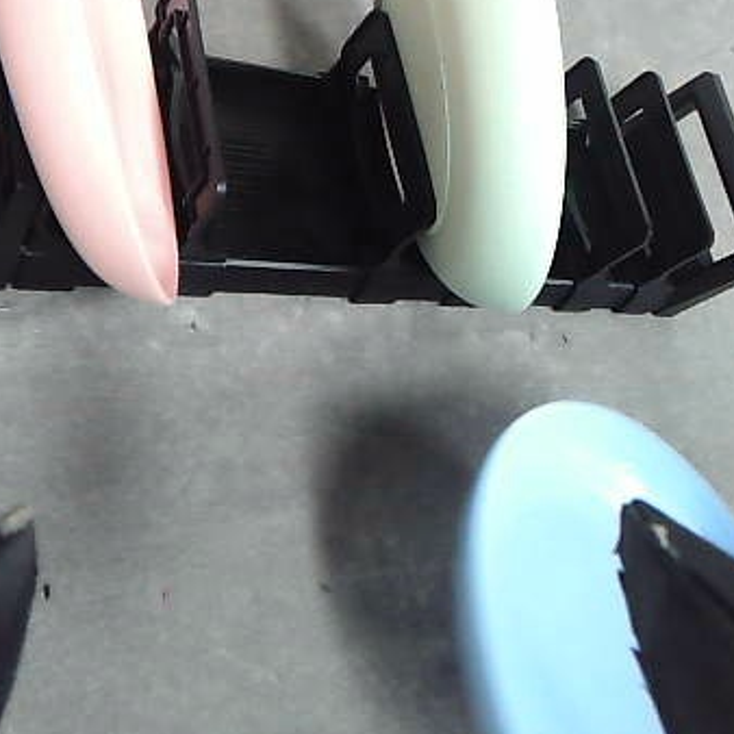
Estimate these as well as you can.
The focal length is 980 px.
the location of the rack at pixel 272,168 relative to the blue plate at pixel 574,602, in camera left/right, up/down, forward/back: 11.8 centimetres to the left, 17.5 centimetres up and 9.7 centimetres forward
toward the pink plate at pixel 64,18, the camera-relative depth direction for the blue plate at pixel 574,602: closer
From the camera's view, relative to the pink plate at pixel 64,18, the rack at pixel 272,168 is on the right.
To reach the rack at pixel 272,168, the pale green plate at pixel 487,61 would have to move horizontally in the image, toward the left.
